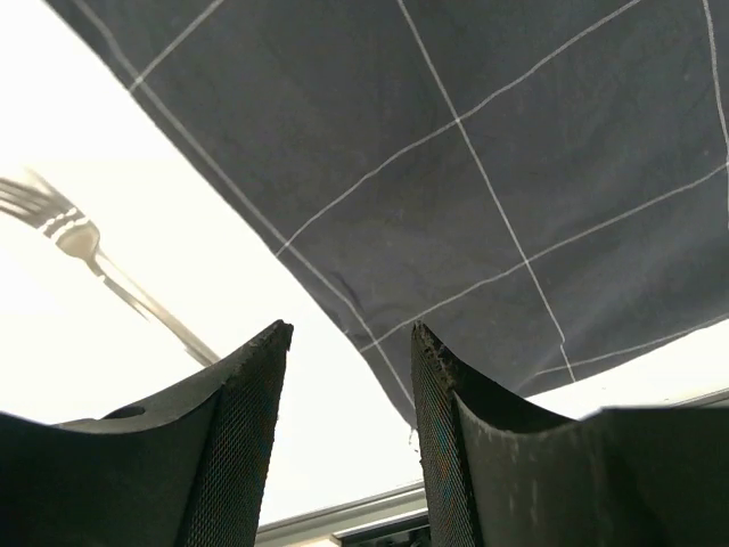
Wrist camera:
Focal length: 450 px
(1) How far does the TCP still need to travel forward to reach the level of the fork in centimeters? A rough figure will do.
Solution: 8 cm.
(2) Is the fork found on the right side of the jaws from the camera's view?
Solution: Nope.
